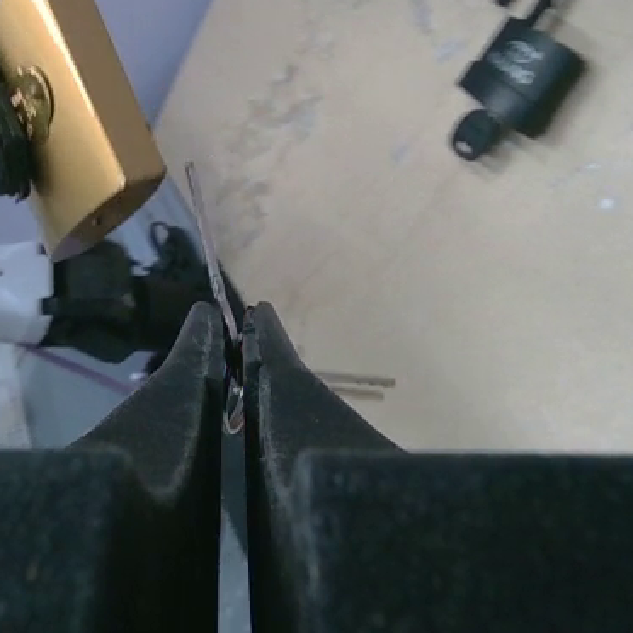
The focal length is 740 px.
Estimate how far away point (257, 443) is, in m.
0.078
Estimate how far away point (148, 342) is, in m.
0.587
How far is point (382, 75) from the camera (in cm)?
51.4
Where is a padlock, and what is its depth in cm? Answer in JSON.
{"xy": [523, 77], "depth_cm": 38.6}
